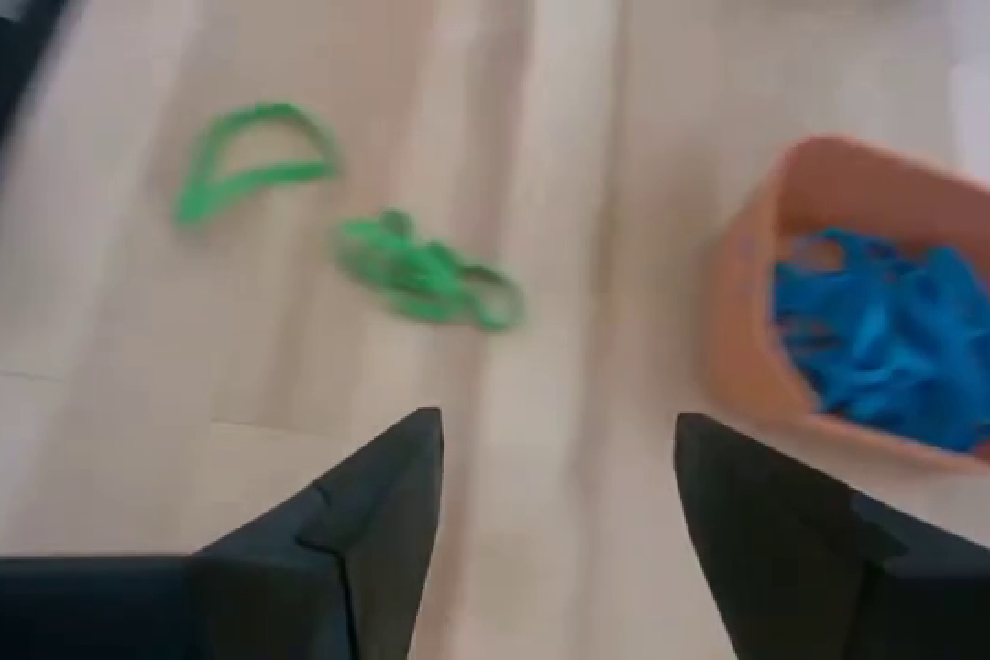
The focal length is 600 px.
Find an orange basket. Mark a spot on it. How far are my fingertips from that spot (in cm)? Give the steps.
Where the fingertips would meet: pixel (563, 433), depth ≈ 10.9 cm
Orange basket: pixel (840, 184), depth ≈ 23.0 cm
Forward = object depth - fingertip depth = 23.0 - 10.9 = 12.1 cm
Right of the fingertips ≈ 12.0 cm
Down from the fingertips ≈ -7.6 cm
Total distance = √(forward² + right² + down²) = √(12.1² + 12.0² + (-7.6)²) = 18.7 cm
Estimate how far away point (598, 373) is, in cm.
23.3
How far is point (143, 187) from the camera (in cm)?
21.7
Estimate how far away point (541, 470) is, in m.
0.217
